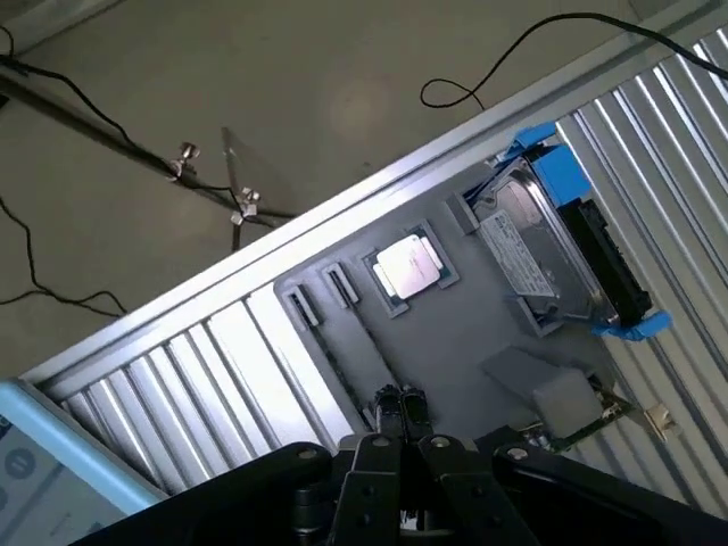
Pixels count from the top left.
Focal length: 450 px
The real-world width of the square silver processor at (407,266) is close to 4.9 cm.
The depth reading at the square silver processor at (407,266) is 35.3 cm.
